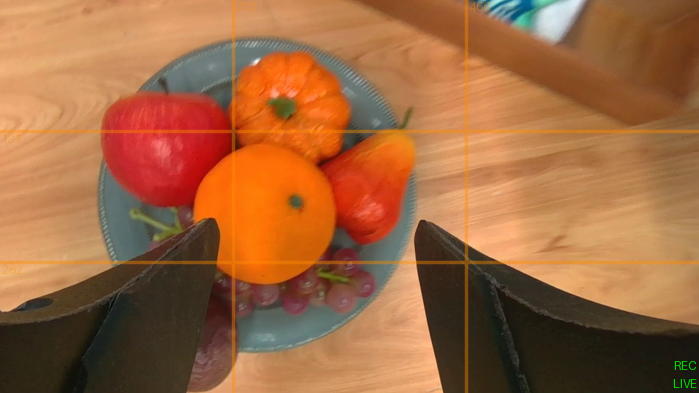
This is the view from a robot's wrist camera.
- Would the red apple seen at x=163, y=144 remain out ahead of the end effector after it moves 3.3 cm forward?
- yes
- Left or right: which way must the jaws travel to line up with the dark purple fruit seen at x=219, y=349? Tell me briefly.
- The dark purple fruit seen at x=219, y=349? left.
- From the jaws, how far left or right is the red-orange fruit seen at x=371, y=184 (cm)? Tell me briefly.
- Estimate: 3.1 cm to the right.
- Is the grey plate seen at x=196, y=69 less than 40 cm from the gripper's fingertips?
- yes
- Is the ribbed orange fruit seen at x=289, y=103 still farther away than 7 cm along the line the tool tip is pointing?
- yes
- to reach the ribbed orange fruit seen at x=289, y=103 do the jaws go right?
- no
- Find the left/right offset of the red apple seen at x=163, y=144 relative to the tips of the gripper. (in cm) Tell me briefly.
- Roughly 8.6 cm to the left for the red apple seen at x=163, y=144.
